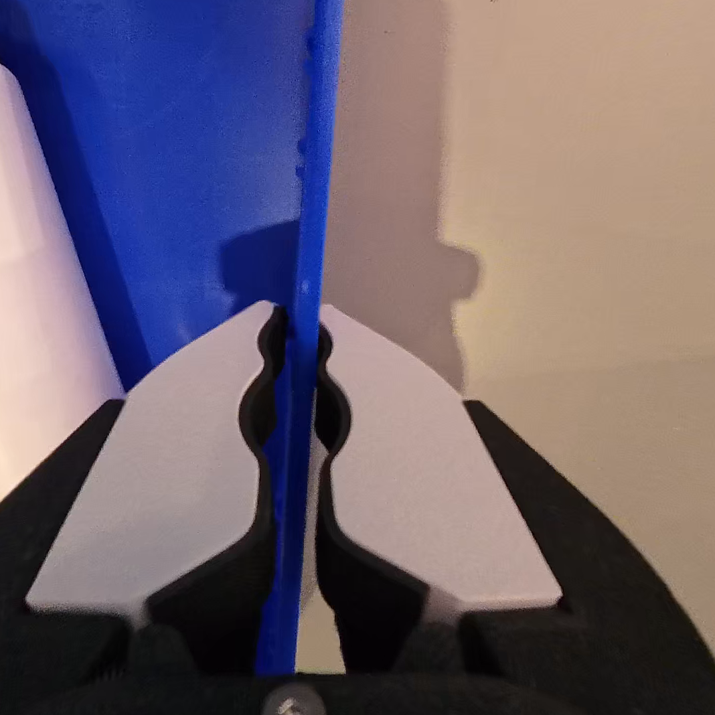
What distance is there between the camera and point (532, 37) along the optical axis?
0.611 ft

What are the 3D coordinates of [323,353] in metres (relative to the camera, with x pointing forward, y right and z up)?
(0.120, -0.008, 0.001)

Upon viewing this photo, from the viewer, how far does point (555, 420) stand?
0.225 metres

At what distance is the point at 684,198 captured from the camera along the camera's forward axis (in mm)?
201

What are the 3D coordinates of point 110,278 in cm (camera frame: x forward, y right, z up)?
(20.4, -9.9, 3.2)

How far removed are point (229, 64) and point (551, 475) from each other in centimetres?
17.2

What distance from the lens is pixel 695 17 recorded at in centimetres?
18.5

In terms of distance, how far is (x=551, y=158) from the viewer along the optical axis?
7.77 inches

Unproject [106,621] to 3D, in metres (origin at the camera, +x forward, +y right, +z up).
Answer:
(0.061, -0.030, -0.031)

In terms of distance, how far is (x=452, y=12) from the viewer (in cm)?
18.4

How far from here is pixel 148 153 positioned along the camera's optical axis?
0.191 metres

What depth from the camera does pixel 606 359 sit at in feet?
0.715

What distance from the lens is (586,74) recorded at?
190 mm
